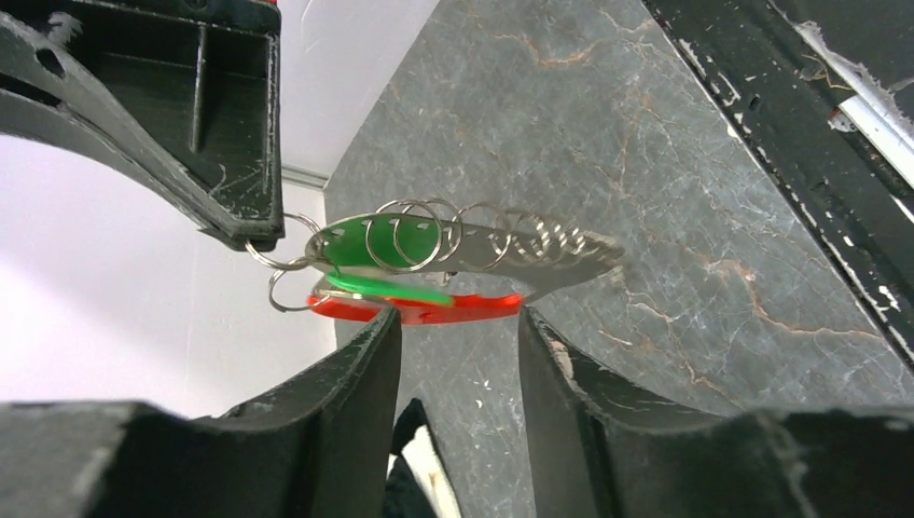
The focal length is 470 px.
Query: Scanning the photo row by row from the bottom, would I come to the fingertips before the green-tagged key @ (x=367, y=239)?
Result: yes
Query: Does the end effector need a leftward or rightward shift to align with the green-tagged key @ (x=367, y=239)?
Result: left
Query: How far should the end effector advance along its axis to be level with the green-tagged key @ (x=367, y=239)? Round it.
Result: 2 cm
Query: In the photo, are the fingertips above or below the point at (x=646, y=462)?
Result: above
